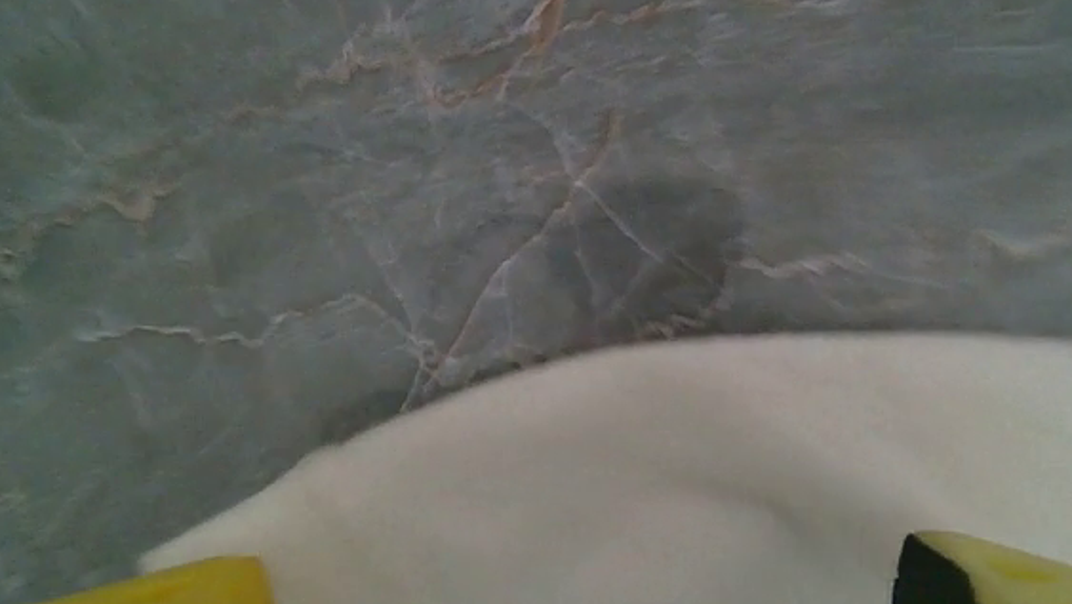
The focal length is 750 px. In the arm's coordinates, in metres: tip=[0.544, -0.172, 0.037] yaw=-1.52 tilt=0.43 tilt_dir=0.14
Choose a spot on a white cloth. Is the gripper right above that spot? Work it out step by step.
White cloth: pixel (631, 549)
Going straight down, the gripper lands at: (585, 528)
Gap right in the image ≈ 0.007 m
Gap up in the image ≈ -0.003 m
Image right, in the arm's axes = (cos(yaw), sin(yaw)) = (cos(-1.52), sin(-1.52)) = (0.051, -0.999)
Image up, in the arm's axes = (-sin(yaw), cos(yaw)) = (0.999, 0.051)
Move = gap right × image right + gap up × image up = 0.007 × (0.051, -0.999) + (-0.003) × (0.999, 0.051) = (-0.003, -0.007) m
Goal = tip + move = (0.544, -0.172) + (-0.003, -0.007) = (0.541, -0.179) m
Distance to move = √((-0.003)² + (-0.007)²) = 0.008 m
Lined up (within 0.02 m)? 0.008 < 0.02, so yes
